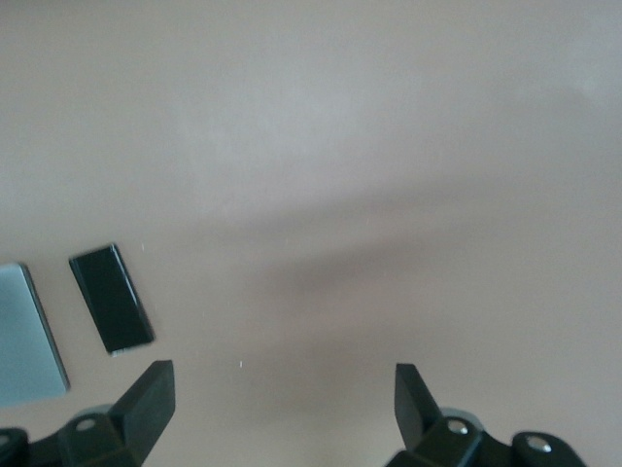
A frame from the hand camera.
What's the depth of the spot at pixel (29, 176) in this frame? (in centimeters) 51.8cm
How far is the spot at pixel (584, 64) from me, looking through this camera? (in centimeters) 49.5cm
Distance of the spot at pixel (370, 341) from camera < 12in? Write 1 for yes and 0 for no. 0
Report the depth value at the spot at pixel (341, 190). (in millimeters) 524mm
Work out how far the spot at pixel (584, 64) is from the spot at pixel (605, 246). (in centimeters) 25.6cm
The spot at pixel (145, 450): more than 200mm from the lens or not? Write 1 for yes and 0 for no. 0
